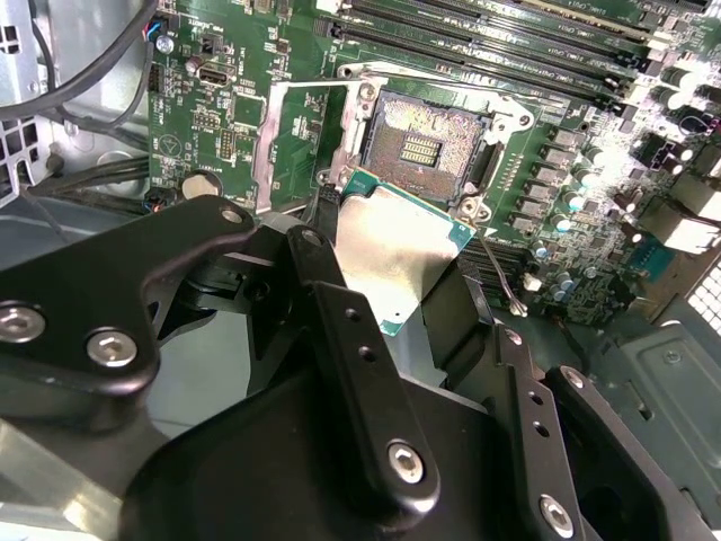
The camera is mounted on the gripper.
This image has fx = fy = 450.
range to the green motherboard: 22.8 cm
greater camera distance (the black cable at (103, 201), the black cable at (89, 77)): the black cable at (103, 201)
